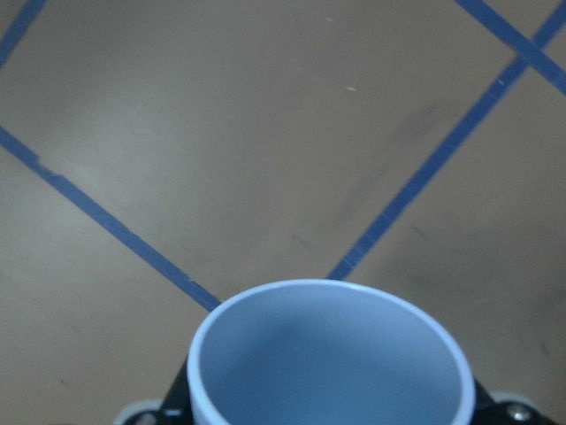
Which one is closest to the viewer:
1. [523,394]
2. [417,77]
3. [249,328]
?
[249,328]

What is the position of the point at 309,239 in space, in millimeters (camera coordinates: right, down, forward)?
(16, 16, 257)

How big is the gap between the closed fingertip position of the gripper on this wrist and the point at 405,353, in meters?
0.040

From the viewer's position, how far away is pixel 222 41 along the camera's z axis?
9.62 inches

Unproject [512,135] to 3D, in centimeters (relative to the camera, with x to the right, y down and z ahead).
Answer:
(13.6, -4.7, 24.5)

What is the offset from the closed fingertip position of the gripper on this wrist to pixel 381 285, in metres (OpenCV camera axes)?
(0.049, -0.013, 0.098)

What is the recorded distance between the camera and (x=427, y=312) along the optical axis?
259mm

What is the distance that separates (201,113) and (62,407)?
217 mm

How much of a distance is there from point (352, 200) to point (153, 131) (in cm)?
12.9

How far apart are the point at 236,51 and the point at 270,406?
19.4cm

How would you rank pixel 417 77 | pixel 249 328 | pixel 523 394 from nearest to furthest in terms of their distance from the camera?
pixel 249 328
pixel 417 77
pixel 523 394

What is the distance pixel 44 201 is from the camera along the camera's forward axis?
0.260m

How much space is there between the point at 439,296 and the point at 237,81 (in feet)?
0.598

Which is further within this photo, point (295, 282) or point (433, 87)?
point (433, 87)

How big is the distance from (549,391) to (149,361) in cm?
26.0

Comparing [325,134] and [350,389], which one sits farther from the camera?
[325,134]

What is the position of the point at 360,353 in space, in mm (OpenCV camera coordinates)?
(26, 48, 142)

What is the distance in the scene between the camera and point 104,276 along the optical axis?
0.866 ft

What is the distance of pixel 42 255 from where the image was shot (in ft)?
0.866

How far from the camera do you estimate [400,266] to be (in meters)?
0.256

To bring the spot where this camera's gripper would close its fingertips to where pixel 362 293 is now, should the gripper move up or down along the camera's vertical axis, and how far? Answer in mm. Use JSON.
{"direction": "up", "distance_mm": 31}

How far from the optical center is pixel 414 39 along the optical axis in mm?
240

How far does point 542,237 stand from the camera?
0.251 m

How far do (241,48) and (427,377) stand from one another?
0.202 metres

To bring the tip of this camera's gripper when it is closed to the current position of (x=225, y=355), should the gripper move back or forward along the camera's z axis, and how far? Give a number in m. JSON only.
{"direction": "back", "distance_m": 0.030}

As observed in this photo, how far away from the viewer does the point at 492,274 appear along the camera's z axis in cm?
25.5

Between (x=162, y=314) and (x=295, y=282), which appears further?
(x=162, y=314)
